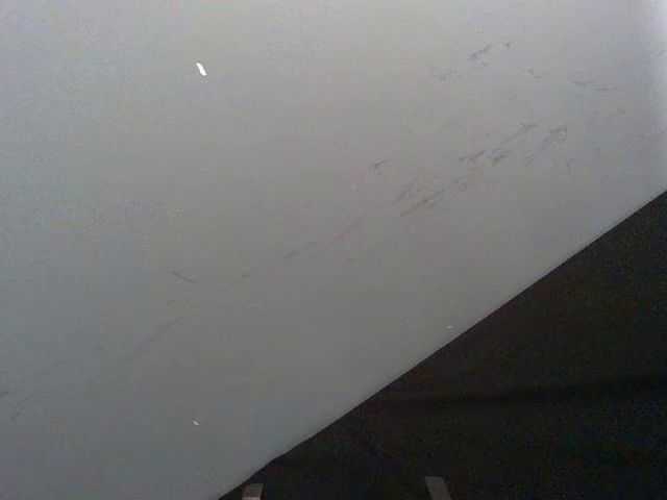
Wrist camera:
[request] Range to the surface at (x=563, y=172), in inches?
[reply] About 21.1 inches from the camera.
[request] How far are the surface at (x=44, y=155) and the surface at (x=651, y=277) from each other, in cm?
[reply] It's about 62.6 centimeters.
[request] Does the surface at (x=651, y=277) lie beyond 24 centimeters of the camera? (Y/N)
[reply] Y
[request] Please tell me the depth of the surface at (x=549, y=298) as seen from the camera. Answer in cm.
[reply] It's roughly 50.2 centimeters from the lens.
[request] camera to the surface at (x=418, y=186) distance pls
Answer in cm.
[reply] It's 46.8 centimeters away.
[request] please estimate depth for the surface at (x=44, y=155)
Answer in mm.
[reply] Depth: 347 millimeters.
